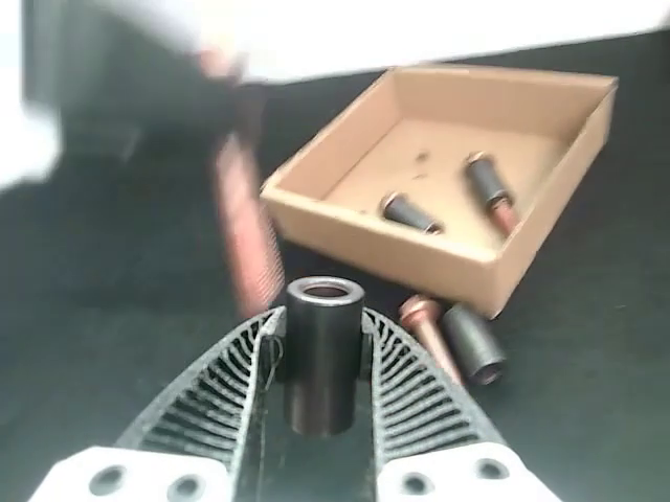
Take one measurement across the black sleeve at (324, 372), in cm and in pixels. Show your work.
Physical span ≈ 4.1 cm
Edge pixels: (318, 437), (333, 277)
Span in pixels = √((333 − 318)² + (437 − 277)²) = 161 px
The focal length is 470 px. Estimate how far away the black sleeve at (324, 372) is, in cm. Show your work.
Distance from the camera = focal length × physical span ÷ span in pixels = 470 × 4.1 ÷ 161 = 12.0 cm
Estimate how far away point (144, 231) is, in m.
0.385
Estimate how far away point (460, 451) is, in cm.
8.0
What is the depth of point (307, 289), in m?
0.122
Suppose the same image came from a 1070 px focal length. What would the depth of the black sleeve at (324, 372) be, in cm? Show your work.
Distance from the camera = focal length × physical span ÷ span in pixels = 1070 × 4.1 ÷ 161 = 27.2 cm
